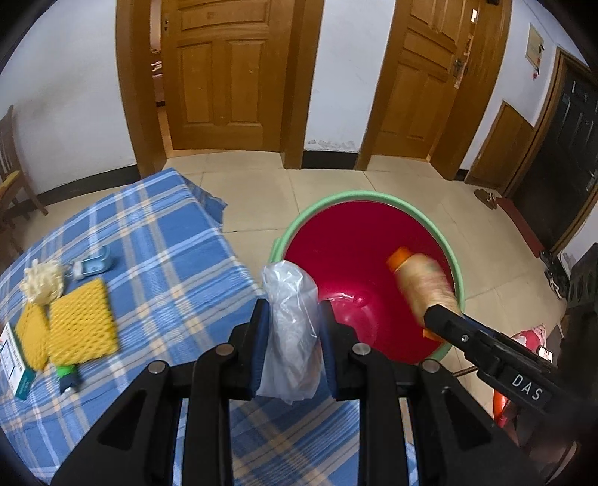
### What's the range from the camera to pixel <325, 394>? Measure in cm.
around 14.6 centimeters

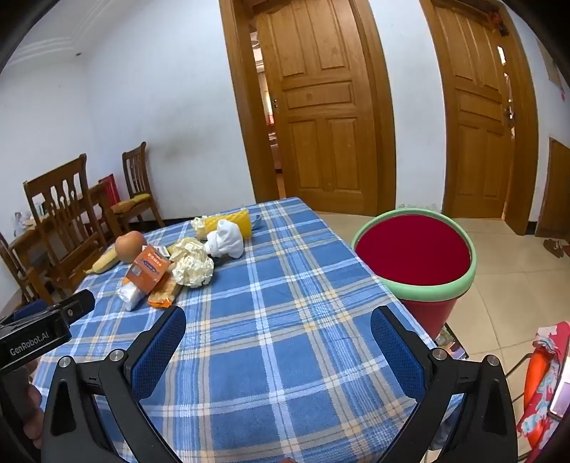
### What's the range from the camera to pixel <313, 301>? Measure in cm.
around 24.7 centimeters

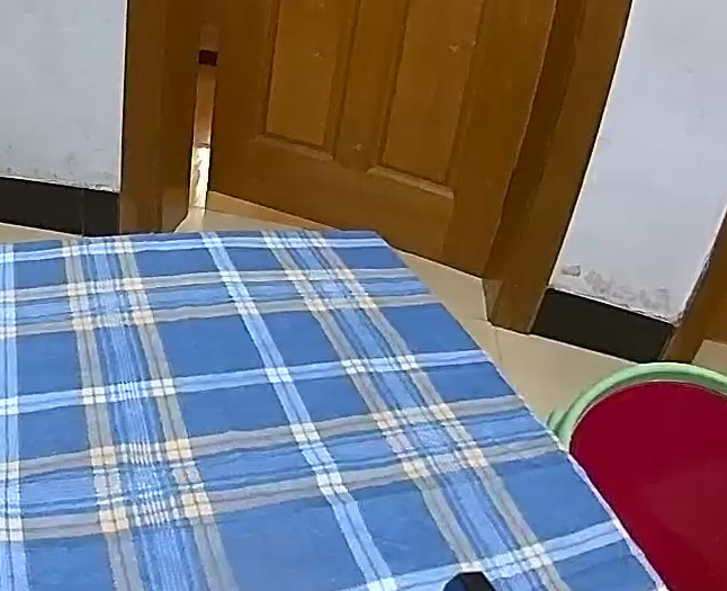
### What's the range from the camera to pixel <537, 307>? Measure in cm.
around 154.7 centimeters

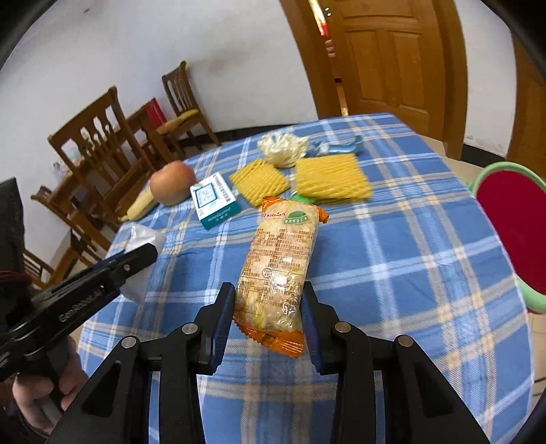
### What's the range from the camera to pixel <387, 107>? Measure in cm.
around 114.1 centimeters

